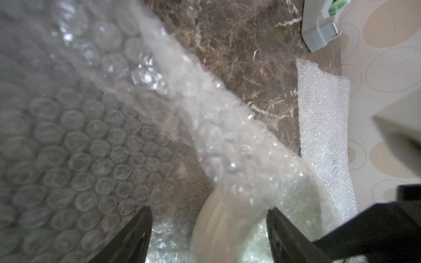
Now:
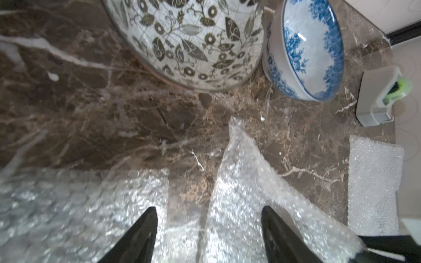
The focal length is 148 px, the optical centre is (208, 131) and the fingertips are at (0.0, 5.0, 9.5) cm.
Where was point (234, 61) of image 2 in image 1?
out of view
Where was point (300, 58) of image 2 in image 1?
out of view
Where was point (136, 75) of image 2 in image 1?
out of view
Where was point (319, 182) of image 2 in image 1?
[262, 119]
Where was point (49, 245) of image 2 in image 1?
out of view
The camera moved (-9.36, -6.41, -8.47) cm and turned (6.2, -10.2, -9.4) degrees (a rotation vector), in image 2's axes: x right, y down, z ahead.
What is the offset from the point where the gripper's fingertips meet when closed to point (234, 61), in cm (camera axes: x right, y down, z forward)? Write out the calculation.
In image 1: out of view, so can't triangulate
Depth by eye: about 13.5 cm
Right of the camera: about 2.4 cm
Down from the camera: about -6.0 cm
From the fingertips = (right, down, depth) - fingertips = (2.4, -6.0, 13.5) - (0.0, 5.0, 9.5) = (2.4, -11.0, 4.0) cm
Is that point where the fingertips would close? no
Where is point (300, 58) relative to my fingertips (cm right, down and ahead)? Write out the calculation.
In image 1: out of view, so can't triangulate
Depth by eye: about 20.9 cm
Right of the camera: about 13.2 cm
Down from the camera: about -9.7 cm
From the fingertips = (right, down, depth) - fingertips = (13.2, -9.7, 20.9) - (0.0, 5.0, 9.5) = (13.2, -14.7, 11.4) cm
Is that point where the fingertips would close? no
